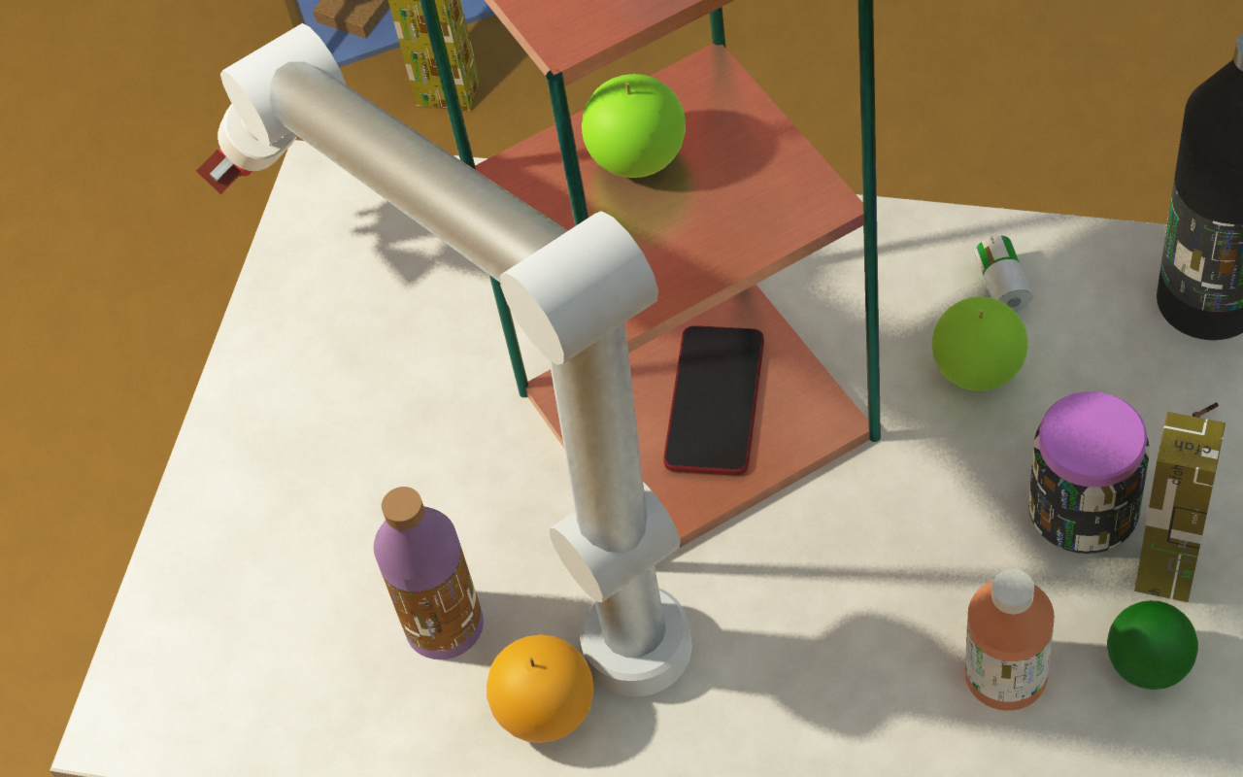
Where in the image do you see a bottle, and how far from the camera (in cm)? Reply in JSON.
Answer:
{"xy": [1008, 641], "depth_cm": 160.4}

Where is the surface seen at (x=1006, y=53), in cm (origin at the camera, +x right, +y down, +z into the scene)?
(51.2, -44.5, 294.2)

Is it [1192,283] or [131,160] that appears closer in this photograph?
[1192,283]

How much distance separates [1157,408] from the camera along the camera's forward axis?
182.3 cm

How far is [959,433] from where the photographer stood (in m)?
1.83

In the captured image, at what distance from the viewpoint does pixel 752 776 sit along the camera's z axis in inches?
65.93

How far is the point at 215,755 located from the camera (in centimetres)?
173.3

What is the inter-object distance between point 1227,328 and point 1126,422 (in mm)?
211

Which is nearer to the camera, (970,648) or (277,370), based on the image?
(970,648)

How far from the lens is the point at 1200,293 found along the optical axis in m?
1.81

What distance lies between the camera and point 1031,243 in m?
1.93

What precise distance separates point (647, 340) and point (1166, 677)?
46.5cm

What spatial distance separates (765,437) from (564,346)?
0.56 meters

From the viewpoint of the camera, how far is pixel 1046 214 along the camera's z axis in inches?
76.76

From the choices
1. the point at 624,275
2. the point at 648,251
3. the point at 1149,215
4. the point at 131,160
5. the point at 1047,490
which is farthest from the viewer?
the point at 131,160

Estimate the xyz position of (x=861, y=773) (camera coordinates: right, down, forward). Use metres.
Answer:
(0.181, 0.290, 1.667)

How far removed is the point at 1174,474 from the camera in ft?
5.19

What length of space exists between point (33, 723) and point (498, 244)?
138.6 cm
